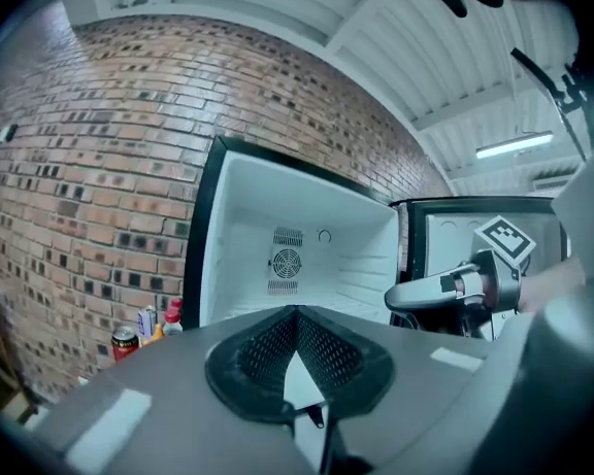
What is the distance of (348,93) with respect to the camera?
0.83m

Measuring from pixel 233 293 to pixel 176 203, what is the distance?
1.100 feet

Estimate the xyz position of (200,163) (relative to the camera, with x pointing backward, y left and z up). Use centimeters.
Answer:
(-44.5, 32.6, 25.1)

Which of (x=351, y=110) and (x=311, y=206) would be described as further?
(x=351, y=110)

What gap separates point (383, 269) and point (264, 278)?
30.0 cm

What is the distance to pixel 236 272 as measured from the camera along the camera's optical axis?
14.60 inches

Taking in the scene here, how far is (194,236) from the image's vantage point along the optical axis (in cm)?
16.0

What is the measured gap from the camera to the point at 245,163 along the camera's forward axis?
0.20m

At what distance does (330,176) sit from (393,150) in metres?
1.24

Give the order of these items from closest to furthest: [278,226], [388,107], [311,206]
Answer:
[311,206], [278,226], [388,107]

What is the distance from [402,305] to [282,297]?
0.33 metres

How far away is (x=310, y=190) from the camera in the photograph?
26.5cm

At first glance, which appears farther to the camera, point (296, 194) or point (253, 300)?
point (253, 300)

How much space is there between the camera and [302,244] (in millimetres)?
454

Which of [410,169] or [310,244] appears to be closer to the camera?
[310,244]

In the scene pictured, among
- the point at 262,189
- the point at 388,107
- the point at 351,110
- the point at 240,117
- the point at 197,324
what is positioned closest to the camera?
the point at 197,324

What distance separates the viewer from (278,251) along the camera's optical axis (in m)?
0.42

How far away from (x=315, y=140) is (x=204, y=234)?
28.06 inches

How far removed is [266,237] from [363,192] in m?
0.26

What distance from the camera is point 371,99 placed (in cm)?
97.5

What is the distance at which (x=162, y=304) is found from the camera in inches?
14.88

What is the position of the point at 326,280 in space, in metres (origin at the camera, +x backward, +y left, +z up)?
(-0.486, -0.094, -0.139)

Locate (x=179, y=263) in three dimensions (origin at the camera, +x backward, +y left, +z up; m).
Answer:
(-0.415, 0.364, -0.083)
